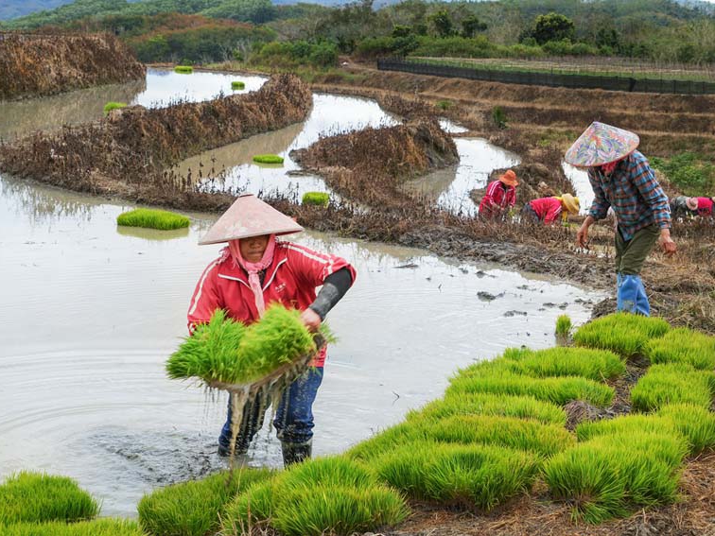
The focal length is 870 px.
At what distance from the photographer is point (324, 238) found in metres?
11.2

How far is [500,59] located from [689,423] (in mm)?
53297

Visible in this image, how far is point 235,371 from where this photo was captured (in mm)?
3398

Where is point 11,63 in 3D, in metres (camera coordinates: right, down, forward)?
(-11.02, -6.51, 27.95)

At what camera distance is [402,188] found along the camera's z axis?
18.5 meters

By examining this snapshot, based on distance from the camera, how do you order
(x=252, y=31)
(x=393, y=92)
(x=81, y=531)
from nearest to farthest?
(x=81, y=531) < (x=393, y=92) < (x=252, y=31)

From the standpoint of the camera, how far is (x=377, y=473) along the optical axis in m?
3.82

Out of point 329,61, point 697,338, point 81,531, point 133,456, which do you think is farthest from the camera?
point 329,61

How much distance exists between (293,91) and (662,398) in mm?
27729

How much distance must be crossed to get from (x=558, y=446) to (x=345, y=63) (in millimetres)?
54678

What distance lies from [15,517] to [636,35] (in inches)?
2707

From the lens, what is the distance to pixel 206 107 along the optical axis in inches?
895

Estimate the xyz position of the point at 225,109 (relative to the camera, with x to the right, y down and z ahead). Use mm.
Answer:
(-3573, -4304, 23664)

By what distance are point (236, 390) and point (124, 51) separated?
37.4 meters

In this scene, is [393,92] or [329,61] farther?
[329,61]

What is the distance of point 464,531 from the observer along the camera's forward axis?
11.2 feet

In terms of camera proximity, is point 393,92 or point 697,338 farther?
point 393,92

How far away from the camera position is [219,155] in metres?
20.6

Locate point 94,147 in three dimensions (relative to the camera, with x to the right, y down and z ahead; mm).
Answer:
(-4801, -2190, 15963)

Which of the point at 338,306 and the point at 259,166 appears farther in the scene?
the point at 259,166

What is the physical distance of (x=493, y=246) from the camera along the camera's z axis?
10586 mm

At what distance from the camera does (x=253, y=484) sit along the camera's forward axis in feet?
12.3

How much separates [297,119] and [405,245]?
1872cm
